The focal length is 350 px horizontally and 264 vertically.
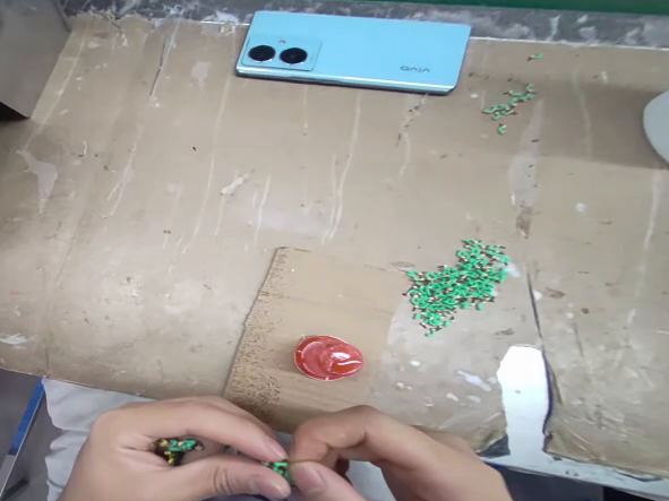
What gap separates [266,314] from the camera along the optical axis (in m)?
0.245

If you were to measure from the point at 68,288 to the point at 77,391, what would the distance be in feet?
0.564

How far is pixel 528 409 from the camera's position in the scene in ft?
0.908

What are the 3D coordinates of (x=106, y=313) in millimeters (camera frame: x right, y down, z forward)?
(-152, 55, 211)

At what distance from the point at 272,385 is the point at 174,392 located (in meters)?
0.067

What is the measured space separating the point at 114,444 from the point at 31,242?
20.6 cm

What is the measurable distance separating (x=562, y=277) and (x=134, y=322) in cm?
29.1

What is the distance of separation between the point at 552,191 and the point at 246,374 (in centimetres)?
27.0

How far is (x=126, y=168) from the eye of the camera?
259 mm

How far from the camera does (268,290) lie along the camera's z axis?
0.826 feet

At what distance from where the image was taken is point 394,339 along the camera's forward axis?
26.6 centimetres

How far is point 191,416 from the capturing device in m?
0.129

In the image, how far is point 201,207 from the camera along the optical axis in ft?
0.869

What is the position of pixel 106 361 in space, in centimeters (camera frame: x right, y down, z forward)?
(-14.7, 9.9, 19.9)

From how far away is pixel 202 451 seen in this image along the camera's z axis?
152mm

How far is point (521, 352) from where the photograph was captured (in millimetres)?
290

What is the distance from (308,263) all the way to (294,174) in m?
0.093

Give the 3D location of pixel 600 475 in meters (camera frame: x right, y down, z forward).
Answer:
(0.154, 0.185, 0.272)
